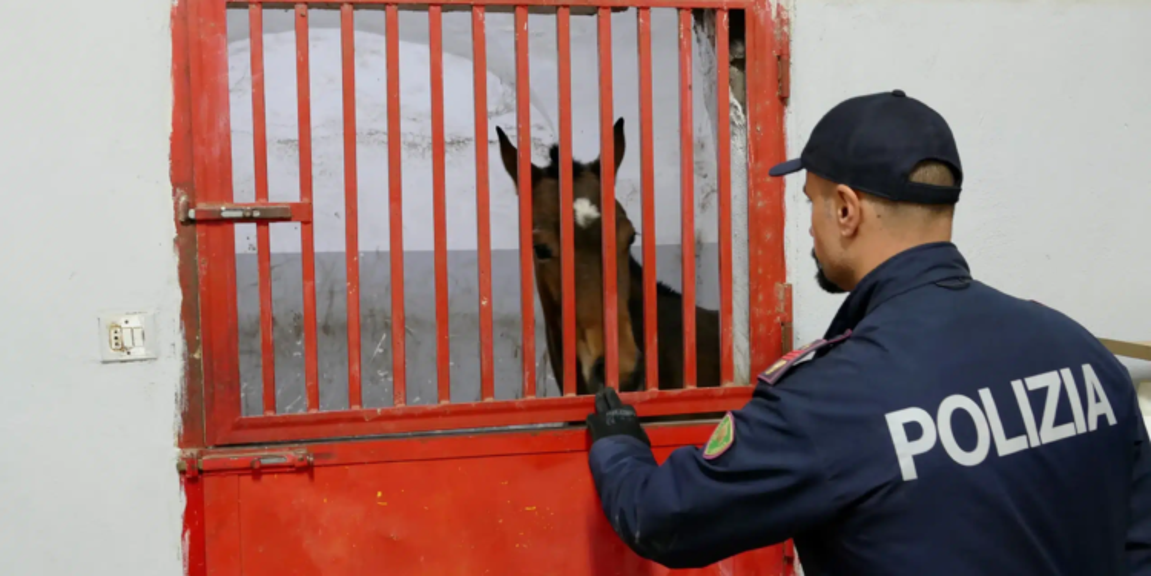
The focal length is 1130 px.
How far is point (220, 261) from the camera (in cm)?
192.9
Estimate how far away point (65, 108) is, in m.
1.91
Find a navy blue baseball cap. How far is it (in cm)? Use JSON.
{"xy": [881, 148], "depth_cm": 149.4}
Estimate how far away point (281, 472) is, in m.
1.94
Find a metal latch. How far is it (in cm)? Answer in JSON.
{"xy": [247, 463], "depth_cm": 192.2}
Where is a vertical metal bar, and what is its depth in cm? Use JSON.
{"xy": [484, 200], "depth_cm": 199.0}
